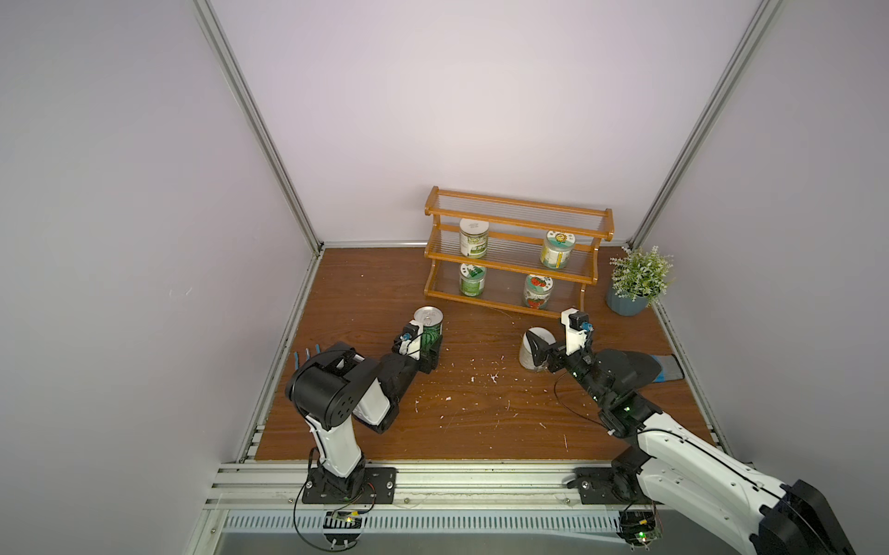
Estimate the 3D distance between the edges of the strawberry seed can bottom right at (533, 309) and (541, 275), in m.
0.11
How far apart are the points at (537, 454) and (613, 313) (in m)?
0.48
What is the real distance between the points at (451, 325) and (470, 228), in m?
0.30
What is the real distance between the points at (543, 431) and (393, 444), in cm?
36.9
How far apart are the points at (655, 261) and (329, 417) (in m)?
0.87
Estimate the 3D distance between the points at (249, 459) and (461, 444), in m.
0.52
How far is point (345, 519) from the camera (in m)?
0.73
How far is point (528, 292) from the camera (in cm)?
100.1
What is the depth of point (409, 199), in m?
0.92
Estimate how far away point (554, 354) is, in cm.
69.8
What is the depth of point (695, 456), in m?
0.50
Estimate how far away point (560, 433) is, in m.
0.82
